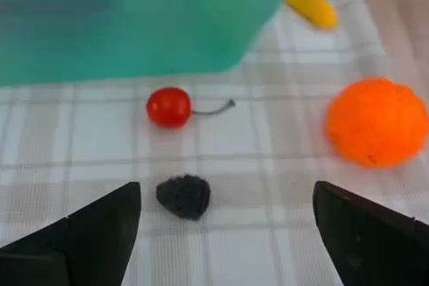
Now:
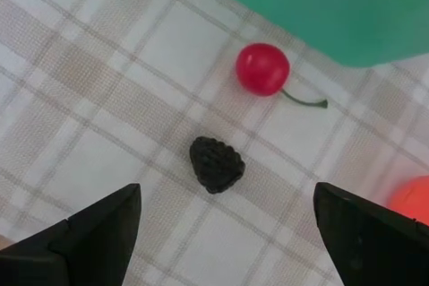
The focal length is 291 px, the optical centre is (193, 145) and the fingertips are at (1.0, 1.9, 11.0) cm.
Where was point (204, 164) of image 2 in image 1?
[175, 200]
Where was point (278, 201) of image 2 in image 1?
[253, 192]
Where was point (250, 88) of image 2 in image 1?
[170, 125]
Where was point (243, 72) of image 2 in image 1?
[157, 118]
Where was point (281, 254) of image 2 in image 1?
[287, 230]
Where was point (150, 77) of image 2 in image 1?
[91, 169]
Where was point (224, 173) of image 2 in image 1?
[194, 195]
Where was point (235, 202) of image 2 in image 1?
[220, 215]
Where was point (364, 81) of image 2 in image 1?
[246, 71]
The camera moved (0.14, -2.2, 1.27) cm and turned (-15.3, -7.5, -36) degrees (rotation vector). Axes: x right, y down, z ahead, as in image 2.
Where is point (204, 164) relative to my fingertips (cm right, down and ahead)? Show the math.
Match in image 1: (175, 200)
Lens distortion: small
Corrected for the turn = (175, 200) rotated by (15.3, 7.5, 36) degrees = (206, 117)
Disparity in y = 117 − 164 = -47 px
Pixels from centre = 117 − 145 = -28 px
Depth = (focal length × move down − pixels from centre × move ahead) ÷ disparity = (291 × (-2.2) − (-28) × 1.27) ÷ (-47) = (-640.2 − (-35.56)) ÷ (-47) = -604.64 ÷ (-47) = 12.9 cm
Right of the camera = (x − centre x) × depth ÷ focal length = (204 − 193) × 12.9 ÷ 291 = 0.5 cm
Down from the camera = (y − centre y) × depth ÷ focal length = (164 − 145) × 12.9 ÷ 291 = 0.8 cm
From the fingertips = (right, down, depth) − fingertips = (0.5, 0.8, 12.9) − (1.0, 1.9, 11.0) = (-0.5, -1.1, 1.9) cm
Between the fingers? no
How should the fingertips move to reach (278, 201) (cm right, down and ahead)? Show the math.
Match in image 1: (253, 192)
Lens distortion: small
Corrected for the turn = (253, 192) rotated by (15.3, 7.5, 36) degrees = (274, 157)
Disparity in y = 157 − 201 = -44 px
Pixels from centre = 157 − 145 = 12 px
Depth = (focal length × move down − pixels from centre × move ahead) ÷ disparity = (291 × (-2.2) − 12 × 1.27) ÷ (-44) = (-640.2 − 15.24) ÷ (-44) = -655.44 ÷ (-44) = 14.9 cm
Right of the camera = (x − centre x) × depth ÷ focal length = (278 − 193) × 14.9 ÷ 291 = 4.4 cm
Down from the camera = (y − centre y) × depth ÷ focal length = (201 − 145) × 14.9 ÷ 291 = 2.9 cm
From the fingertips = (right, down, depth) − fingertips = (4.4, 2.9, 14.9) − (1.0, 1.9, 11.0) = (3.4, 1.0, 3.9) cm
Between the fingers? no
